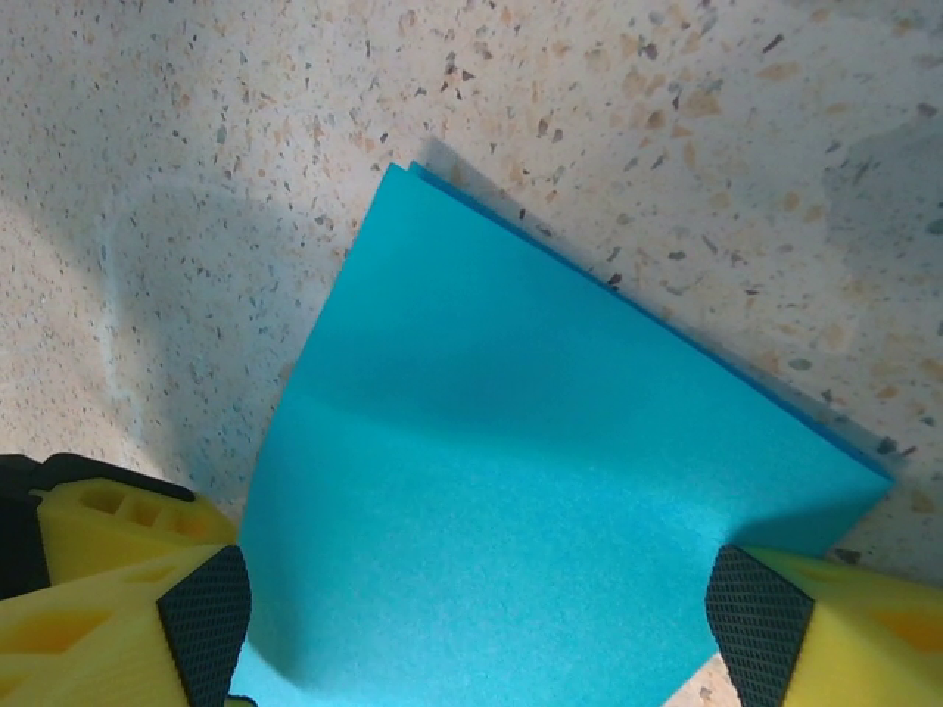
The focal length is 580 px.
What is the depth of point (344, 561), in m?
0.131
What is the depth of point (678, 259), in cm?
8.7
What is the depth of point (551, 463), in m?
0.102
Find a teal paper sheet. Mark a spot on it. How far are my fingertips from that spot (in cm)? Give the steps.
Where the fingertips would meet: at (482, 573), depth: about 9.3 cm
Teal paper sheet: at (509, 472), depth: about 10.7 cm
Forward = object depth - fingertip depth = 10.7 - 9.3 = 1.4 cm
Right of the fingertips: about 0.5 cm
Down from the fingertips: about -1.4 cm
Distance = sqrt(forward^2 + right^2 + down^2) = sqrt(1.4^2 + 0.5^2 + (-1.4)^2) = 2.0 cm
